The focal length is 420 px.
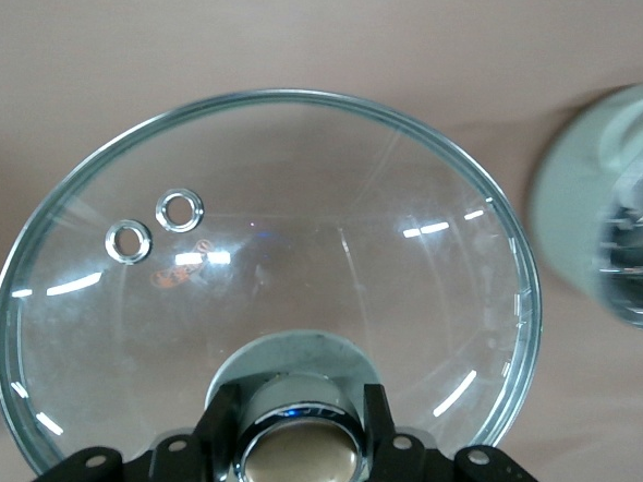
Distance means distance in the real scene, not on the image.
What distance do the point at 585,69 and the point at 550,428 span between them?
538 mm

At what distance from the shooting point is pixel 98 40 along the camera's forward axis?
0.41 m

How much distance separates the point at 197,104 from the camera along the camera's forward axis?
168mm

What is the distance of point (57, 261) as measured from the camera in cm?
17.9

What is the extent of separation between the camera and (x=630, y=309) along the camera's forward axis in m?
0.42

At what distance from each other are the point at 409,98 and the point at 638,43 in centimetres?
24.7

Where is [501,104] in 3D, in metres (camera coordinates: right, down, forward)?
(0.196, -0.148, 0.455)

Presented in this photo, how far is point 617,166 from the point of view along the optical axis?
35.6cm

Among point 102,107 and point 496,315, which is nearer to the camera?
point 496,315

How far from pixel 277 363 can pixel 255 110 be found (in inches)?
3.97

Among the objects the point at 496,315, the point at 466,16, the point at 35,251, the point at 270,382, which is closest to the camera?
the point at 270,382

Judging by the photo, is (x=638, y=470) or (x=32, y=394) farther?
(x=638, y=470)

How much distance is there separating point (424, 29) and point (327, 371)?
38.3 cm

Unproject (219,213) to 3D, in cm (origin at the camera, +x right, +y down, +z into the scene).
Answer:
(-4.5, -1.2, 18.7)

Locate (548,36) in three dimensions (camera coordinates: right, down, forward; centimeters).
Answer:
(23.4, -21.0, 43.1)

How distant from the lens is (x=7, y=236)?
478 millimetres

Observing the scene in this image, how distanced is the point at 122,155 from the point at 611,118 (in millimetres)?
408

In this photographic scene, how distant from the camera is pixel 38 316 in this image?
180 mm

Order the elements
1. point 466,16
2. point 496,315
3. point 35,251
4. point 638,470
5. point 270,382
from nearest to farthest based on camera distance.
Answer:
1. point 270,382
2. point 35,251
3. point 496,315
4. point 466,16
5. point 638,470

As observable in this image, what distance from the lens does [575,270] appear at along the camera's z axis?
0.42 metres

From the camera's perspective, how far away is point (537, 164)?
48.5 cm

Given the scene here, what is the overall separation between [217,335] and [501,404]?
0.485 feet

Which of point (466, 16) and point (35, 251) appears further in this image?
point (466, 16)
